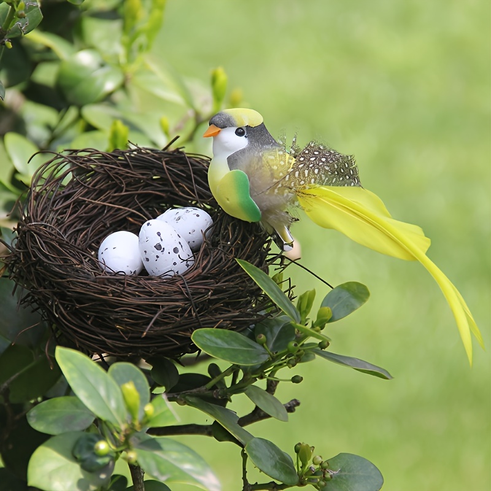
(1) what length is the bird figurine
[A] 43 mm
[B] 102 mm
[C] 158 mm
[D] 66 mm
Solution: C
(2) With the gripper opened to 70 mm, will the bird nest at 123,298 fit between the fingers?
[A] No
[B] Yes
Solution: A
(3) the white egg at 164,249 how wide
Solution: 23 mm
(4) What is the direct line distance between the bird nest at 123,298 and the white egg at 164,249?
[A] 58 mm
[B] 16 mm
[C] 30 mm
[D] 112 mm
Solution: A
